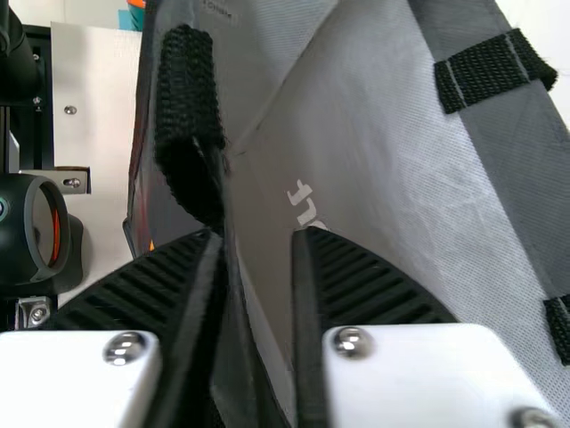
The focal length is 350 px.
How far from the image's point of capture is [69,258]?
1.245 feet

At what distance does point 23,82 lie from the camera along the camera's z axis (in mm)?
439

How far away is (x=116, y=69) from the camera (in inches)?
19.82

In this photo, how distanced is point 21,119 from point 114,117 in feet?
0.353

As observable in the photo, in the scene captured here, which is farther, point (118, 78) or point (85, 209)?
point (118, 78)

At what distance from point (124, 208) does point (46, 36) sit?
274 millimetres

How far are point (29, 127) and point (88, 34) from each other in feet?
0.551

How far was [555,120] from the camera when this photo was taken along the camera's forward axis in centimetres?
13.7

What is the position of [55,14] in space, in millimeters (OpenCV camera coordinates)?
(-420, -363, 633)

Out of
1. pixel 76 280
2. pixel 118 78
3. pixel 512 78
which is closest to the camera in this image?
pixel 512 78

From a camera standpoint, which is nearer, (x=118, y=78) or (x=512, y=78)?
(x=512, y=78)

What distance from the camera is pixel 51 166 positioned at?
43.4 centimetres

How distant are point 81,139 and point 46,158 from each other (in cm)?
4.7

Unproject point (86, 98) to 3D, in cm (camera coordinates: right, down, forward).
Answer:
(-27.2, -15.7, 47.4)

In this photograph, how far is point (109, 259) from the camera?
0.421 metres

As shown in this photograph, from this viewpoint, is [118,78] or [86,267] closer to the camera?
[86,267]

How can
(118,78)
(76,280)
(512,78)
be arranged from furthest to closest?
(118,78) > (76,280) > (512,78)

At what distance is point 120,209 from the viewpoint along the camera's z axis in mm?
445

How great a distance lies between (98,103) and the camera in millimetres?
478

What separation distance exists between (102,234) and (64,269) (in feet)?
0.219

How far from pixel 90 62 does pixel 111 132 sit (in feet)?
0.372

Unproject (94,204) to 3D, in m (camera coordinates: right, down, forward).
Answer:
(-0.239, -0.011, 0.435)

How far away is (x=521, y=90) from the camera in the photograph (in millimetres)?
142
